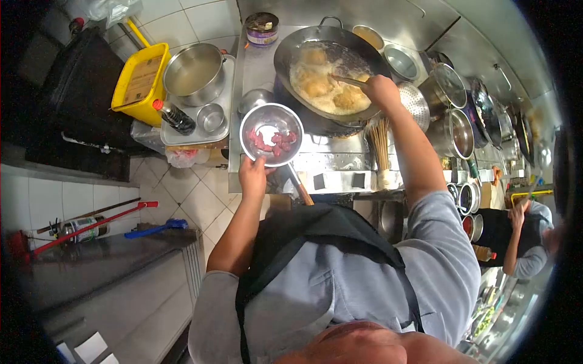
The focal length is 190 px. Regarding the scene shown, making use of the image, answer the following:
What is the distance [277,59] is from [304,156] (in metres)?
0.379

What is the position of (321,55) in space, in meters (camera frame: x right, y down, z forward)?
(0.148, -0.460, 0.615)

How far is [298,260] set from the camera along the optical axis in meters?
0.258

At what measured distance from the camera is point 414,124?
31.2cm

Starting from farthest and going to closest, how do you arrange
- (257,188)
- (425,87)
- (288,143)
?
1. (425,87)
2. (288,143)
3. (257,188)

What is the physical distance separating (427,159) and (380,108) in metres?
0.165

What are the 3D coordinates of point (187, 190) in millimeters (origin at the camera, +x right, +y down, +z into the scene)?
(-758, 138, 1324)

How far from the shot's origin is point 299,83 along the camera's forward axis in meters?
0.598

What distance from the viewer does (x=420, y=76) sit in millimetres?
753

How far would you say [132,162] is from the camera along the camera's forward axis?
126.1 cm

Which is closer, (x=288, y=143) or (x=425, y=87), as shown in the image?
(x=288, y=143)

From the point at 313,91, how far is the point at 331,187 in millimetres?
351

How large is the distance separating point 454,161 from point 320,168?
77.7 centimetres

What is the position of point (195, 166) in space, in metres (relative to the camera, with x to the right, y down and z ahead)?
(-0.694, -0.052, 1.365)

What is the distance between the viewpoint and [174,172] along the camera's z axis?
1.318 m

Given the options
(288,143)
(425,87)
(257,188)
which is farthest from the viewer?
(425,87)

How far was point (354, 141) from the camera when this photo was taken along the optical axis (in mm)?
726

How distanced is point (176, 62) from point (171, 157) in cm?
46.6

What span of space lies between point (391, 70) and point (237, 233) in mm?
1016

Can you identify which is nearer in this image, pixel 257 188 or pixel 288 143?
pixel 257 188

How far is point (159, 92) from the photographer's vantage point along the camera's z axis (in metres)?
0.745

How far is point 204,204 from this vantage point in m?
1.365
